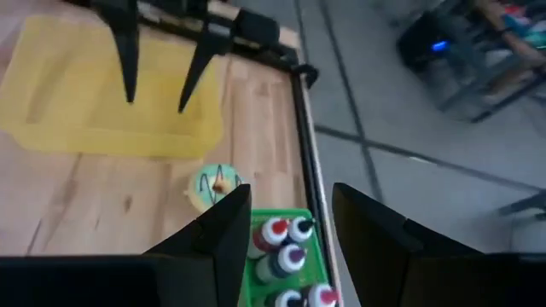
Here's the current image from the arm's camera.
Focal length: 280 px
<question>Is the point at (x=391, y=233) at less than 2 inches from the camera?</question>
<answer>No.</answer>
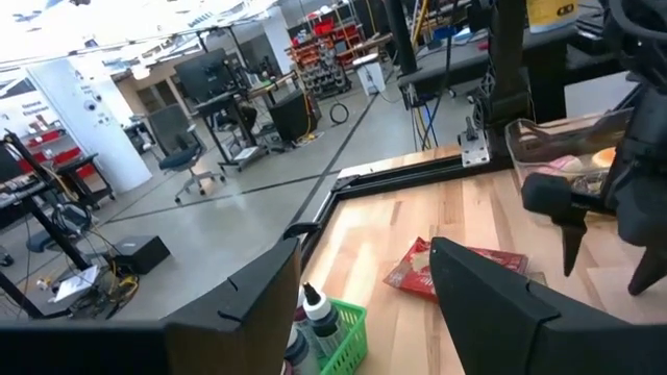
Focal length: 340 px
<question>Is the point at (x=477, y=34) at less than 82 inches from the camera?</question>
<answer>Yes.</answer>
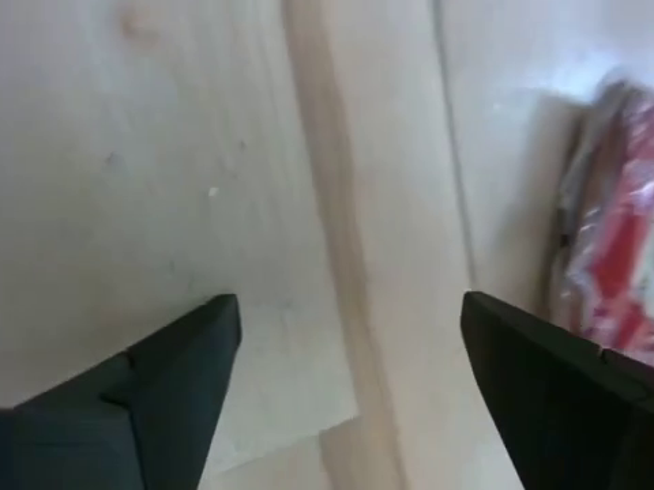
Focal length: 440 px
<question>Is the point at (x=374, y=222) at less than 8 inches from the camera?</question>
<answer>Yes.</answer>
